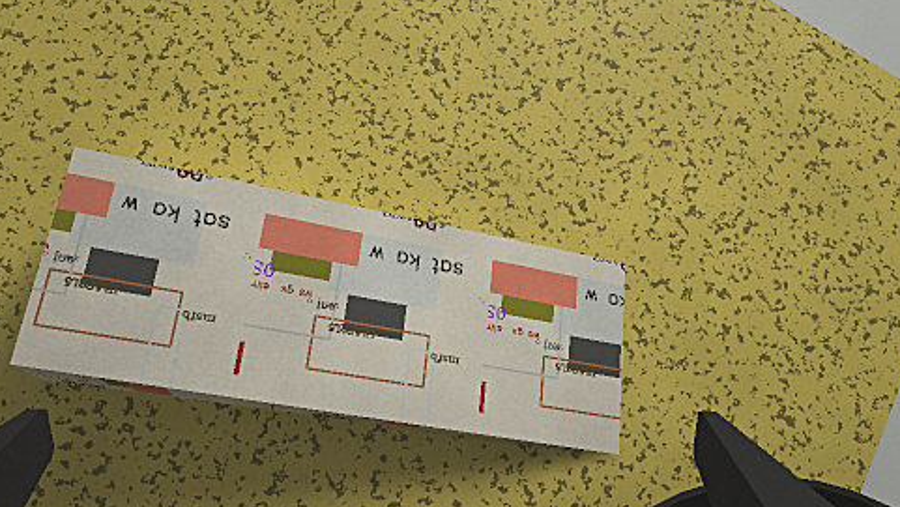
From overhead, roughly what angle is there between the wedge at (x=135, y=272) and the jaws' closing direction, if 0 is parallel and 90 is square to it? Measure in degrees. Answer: 6 deg.
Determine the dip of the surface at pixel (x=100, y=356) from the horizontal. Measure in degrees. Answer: 9 deg.
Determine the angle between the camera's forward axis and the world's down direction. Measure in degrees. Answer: 19 deg.
